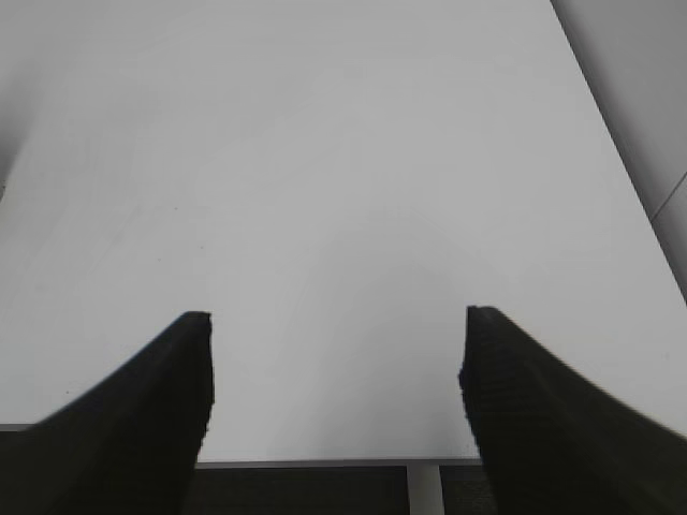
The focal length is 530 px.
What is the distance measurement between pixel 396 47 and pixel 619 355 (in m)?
0.384

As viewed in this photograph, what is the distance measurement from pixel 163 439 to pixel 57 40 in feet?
2.028

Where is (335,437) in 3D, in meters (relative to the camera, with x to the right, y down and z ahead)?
(-0.007, 0.127, 0.336)

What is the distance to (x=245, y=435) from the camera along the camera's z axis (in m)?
0.336

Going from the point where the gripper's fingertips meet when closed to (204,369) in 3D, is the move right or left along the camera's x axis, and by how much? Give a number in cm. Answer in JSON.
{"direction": "left", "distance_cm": 2.9}

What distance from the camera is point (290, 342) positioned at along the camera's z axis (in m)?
0.373

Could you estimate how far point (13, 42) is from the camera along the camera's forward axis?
57.5 centimetres

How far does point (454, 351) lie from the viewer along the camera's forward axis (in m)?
0.370

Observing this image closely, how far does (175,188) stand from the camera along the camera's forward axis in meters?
0.458

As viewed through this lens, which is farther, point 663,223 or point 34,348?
point 663,223

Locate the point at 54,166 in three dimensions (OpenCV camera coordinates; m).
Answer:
(-0.257, -0.063, 0.468)

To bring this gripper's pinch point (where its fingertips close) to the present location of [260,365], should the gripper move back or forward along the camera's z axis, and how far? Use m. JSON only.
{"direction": "forward", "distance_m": 0.242}

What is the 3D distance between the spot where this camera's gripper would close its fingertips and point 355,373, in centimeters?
24.9

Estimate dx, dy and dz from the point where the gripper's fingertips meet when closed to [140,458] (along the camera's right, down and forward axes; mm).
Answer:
(-30, 8, -40)

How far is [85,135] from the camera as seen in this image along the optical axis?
19.36 inches

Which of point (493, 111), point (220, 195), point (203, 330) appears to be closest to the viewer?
point (203, 330)

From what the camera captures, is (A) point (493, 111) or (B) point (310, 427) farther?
(A) point (493, 111)

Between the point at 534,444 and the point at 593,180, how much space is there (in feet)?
1.416

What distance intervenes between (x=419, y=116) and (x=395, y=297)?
20.5cm

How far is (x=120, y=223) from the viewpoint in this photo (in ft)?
1.423

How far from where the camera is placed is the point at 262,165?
47.4 centimetres

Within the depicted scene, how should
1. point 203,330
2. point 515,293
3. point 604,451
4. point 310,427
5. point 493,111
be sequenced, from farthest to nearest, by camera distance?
point 493,111, point 515,293, point 310,427, point 203,330, point 604,451

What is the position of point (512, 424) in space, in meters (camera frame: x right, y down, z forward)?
(0.029, 0.032, 0.092)

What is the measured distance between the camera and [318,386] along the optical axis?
355 millimetres

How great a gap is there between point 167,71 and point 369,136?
0.228 m

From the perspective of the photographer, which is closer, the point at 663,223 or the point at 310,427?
the point at 310,427

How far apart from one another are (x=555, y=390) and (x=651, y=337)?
34.7cm
